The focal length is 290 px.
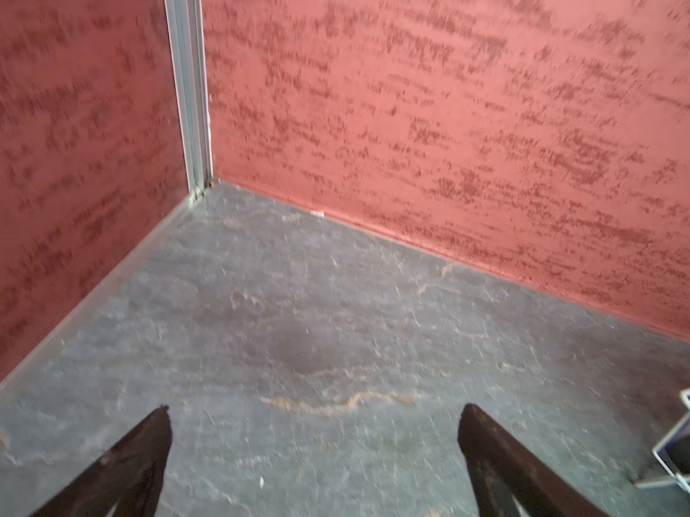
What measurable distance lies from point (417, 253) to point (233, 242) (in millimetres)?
306

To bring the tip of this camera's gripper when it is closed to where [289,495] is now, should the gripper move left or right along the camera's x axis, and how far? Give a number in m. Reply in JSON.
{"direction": "left", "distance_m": 0.038}

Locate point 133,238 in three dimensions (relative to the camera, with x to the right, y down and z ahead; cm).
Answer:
(-32.3, -2.8, 41.3)

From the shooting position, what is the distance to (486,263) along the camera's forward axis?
0.549m

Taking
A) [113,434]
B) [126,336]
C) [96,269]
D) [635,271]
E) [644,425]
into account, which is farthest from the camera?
[635,271]

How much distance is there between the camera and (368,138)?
17.44 inches

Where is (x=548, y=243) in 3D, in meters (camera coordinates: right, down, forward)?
(0.323, -0.023, 0.505)

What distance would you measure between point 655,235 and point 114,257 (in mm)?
776

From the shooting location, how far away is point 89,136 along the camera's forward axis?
29.3 cm

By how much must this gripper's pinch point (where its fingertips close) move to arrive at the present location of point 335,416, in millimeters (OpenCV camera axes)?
(0, 104, 212)

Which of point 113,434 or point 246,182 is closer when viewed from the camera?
point 113,434

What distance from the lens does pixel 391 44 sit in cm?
36.4

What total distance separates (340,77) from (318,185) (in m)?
0.164

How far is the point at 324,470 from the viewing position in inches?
10.71

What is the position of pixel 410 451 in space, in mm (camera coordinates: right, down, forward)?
(65, 184, 306)

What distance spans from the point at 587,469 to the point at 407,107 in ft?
1.478

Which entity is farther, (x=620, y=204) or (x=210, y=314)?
(x=620, y=204)

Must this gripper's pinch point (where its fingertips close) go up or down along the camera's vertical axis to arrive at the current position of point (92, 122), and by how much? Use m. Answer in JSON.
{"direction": "up", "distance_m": 0.190}

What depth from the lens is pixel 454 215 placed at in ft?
1.643

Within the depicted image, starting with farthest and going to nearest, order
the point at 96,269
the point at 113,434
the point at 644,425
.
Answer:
1. the point at 644,425
2. the point at 96,269
3. the point at 113,434

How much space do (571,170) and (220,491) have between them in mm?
536

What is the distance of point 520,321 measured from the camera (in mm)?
476

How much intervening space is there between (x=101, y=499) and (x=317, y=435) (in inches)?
10.11

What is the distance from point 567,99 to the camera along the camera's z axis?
37.4cm

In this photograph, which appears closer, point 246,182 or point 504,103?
point 504,103

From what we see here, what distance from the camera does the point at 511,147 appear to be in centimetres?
41.9

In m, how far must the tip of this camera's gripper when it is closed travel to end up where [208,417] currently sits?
0.230
